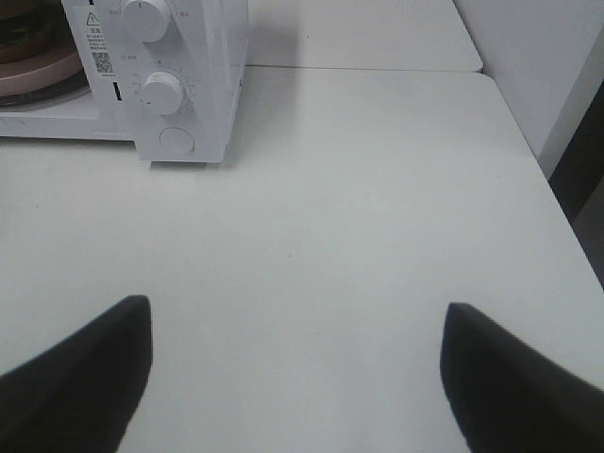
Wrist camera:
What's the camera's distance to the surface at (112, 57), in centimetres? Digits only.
43.5
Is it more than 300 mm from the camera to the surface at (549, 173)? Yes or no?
Yes.
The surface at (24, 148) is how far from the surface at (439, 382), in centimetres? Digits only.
50.9
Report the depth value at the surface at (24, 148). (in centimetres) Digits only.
55.2
